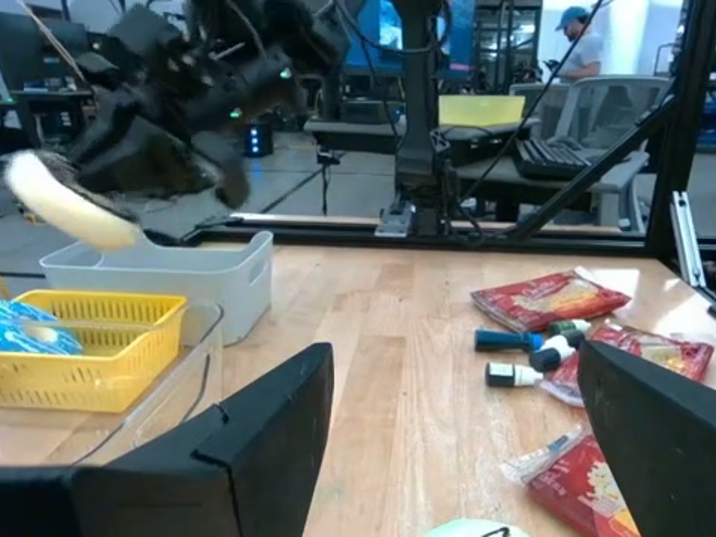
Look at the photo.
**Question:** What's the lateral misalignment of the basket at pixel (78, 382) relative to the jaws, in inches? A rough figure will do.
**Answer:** 10 inches left

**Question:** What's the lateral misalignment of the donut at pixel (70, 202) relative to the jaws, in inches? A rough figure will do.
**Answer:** 9 inches left

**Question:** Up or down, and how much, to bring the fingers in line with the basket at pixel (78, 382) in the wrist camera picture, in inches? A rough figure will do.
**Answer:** 6 inches down

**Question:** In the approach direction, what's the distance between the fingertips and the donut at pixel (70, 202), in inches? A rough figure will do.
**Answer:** 9 inches

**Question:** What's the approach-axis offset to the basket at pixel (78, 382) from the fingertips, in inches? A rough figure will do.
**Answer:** 8 inches

